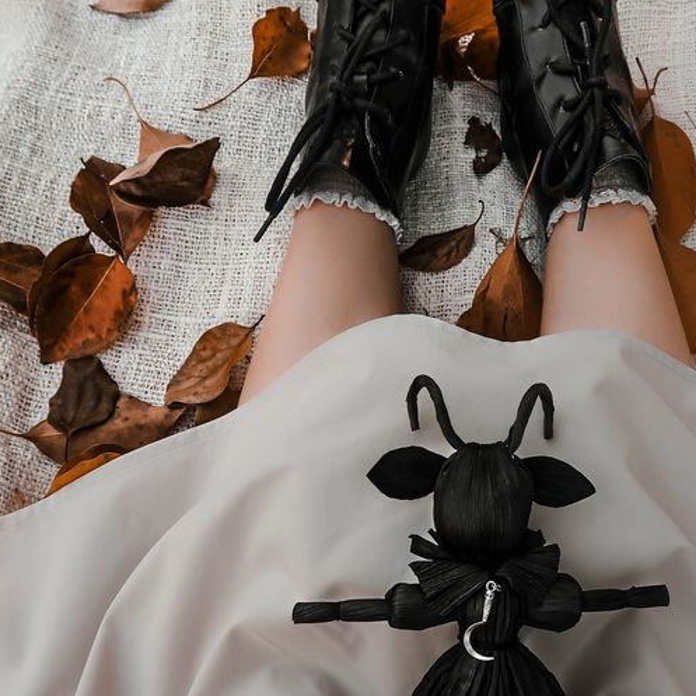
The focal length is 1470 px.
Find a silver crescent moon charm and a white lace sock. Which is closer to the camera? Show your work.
Silver crescent moon charm: at (482, 621), depth ≈ 60.6 cm
White lace sock: at (342, 195), depth ≈ 87.6 cm
Comparison: 60.6 < 87.6
Answer: silver crescent moon charm
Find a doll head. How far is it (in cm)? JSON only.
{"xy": [481, 478], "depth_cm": 61.7}
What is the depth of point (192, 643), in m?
0.691
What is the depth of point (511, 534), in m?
0.614
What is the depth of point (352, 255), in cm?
86.1
